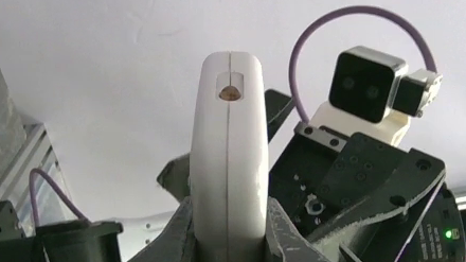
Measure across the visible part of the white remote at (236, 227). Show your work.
True span ~ 1.5 cm
Endpoints: (194, 227), (264, 227)
Span in the image = 264 - 194 = 70 px
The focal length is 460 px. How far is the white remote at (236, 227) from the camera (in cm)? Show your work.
Depth = focal length * true span / span in the image = 460 * 1.5 / 70 = 9.9 cm
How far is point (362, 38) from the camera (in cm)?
74.5
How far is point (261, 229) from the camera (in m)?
0.102
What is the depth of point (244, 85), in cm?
11.2
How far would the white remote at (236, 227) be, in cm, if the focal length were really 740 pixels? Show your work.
Depth = focal length * true span / span in the image = 740 * 1.5 / 70 = 15.9 cm
